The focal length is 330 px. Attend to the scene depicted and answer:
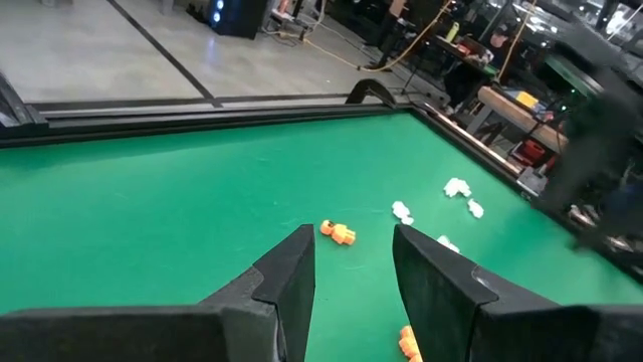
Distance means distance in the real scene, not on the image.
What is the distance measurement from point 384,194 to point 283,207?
0.516 ft

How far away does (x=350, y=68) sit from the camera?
3.853 m

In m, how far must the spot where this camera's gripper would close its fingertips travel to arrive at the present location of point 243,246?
0.179

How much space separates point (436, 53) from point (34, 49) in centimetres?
360.4

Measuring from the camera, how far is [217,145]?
0.360 m

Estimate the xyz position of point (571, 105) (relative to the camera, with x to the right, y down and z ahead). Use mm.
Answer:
(184, -60, 240)

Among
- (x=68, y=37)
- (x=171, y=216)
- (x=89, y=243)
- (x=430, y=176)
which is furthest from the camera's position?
(x=68, y=37)

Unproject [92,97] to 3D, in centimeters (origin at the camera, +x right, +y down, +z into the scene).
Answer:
(-112.3, -42.8, 156.2)

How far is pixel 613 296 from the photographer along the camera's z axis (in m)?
0.484

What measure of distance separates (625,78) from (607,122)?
3.0 centimetres

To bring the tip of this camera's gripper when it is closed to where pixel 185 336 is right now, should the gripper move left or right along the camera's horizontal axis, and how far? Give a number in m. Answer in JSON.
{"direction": "left", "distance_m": 0.026}

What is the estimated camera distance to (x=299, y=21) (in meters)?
3.861

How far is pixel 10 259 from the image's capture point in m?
0.190

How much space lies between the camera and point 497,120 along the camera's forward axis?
6.149 ft

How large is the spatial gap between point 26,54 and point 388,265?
212.6 centimetres

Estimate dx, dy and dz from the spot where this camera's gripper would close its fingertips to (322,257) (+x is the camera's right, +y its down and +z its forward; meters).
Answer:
(-0.012, 0.047, 0.187)

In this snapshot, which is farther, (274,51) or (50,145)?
(274,51)

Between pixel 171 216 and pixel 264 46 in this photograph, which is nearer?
pixel 171 216

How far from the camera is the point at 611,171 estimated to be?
216 millimetres

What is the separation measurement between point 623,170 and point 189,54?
8.621 feet

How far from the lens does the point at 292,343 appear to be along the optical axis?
7.2 centimetres

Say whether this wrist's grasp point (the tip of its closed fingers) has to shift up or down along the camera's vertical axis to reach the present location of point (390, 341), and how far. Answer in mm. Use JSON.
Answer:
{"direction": "down", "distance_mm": 104}

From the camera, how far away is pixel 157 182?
283 mm

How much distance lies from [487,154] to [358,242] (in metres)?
0.541

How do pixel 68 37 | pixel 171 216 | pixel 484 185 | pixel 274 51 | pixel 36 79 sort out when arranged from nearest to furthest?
1. pixel 171 216
2. pixel 484 185
3. pixel 36 79
4. pixel 68 37
5. pixel 274 51

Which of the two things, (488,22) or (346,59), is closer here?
(488,22)

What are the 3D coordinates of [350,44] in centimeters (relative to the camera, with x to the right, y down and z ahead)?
(36.4, -198.1, 457.4)
